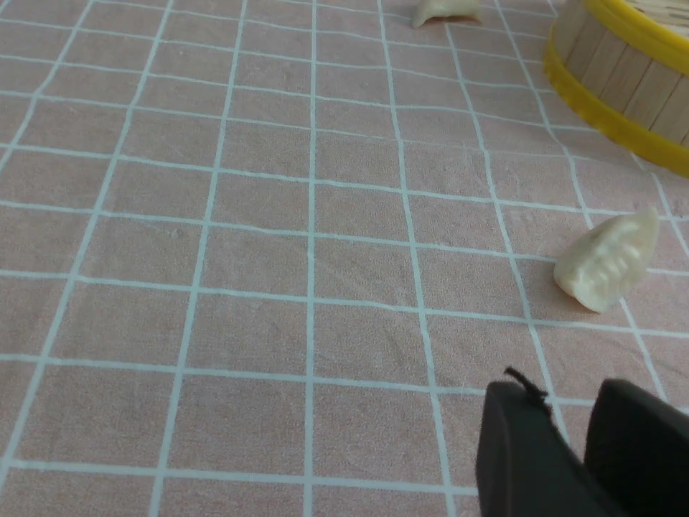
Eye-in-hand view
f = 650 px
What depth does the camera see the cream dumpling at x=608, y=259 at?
31 cm
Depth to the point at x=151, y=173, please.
31 cm
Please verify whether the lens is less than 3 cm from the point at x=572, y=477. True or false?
false
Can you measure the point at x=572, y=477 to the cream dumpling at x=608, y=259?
25 cm
